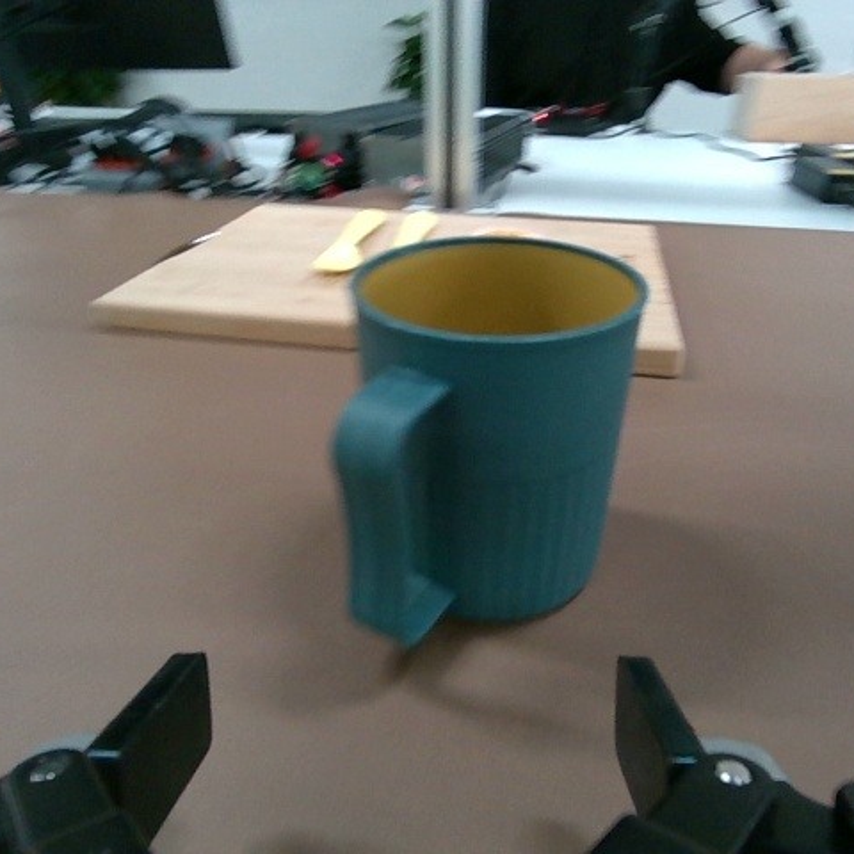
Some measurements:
Question: Estimate depth: the cup.
(1) 7 inches
(2) 14 inches
(3) 30 inches
Answer: (1) 7 inches

Question: Need the cup's length.
(1) 9 inches
(2) 5 inches
Answer: (2) 5 inches

